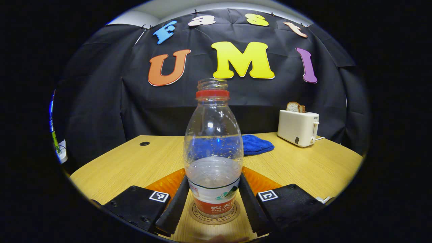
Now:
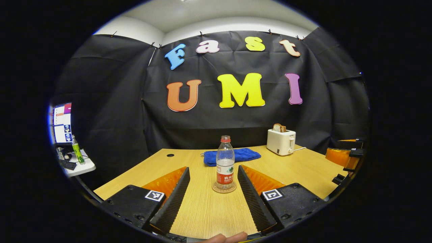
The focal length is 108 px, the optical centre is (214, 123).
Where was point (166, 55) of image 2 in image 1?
[154, 33]
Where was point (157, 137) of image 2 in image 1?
[136, 121]
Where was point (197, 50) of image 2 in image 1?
[189, 23]
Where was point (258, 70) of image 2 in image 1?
[262, 41]
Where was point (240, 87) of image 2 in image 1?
[241, 55]
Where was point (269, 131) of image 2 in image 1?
[282, 111]
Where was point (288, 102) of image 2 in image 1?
[302, 79]
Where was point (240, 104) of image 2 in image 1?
[241, 74]
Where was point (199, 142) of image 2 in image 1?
[185, 126]
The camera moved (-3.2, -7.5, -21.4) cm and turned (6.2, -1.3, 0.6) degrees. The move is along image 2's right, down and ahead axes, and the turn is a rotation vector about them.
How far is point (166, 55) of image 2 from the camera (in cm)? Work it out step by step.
Same point in image 1: (154, 33)
Lens distortion: too large to triangulate
Depth: about 81.5 cm
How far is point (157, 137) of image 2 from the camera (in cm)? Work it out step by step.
Same point in image 1: (136, 121)
Lens distortion: too large to triangulate
Depth: about 82.0 cm
